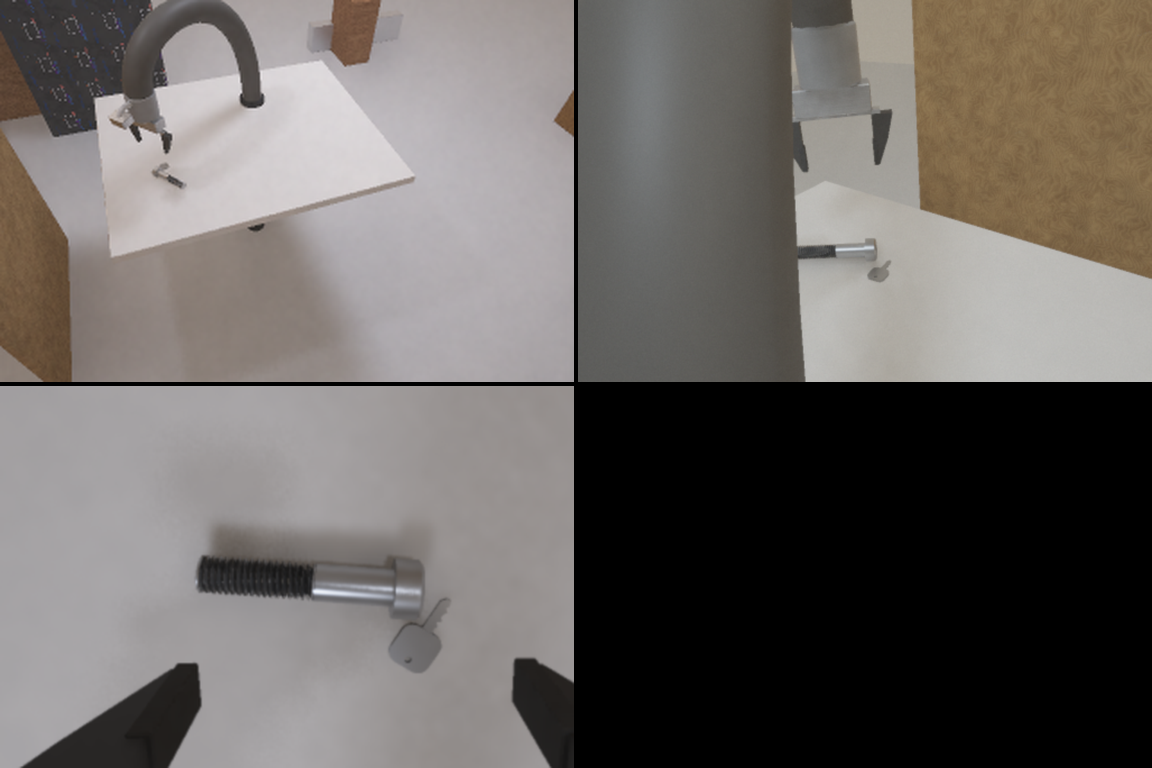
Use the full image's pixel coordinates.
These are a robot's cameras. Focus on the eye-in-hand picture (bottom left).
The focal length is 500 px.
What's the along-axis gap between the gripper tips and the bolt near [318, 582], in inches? 4.3 in
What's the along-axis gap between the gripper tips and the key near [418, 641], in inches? 5.2 in
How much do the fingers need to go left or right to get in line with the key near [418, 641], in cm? right: 3.6 cm
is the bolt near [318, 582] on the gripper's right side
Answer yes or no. no
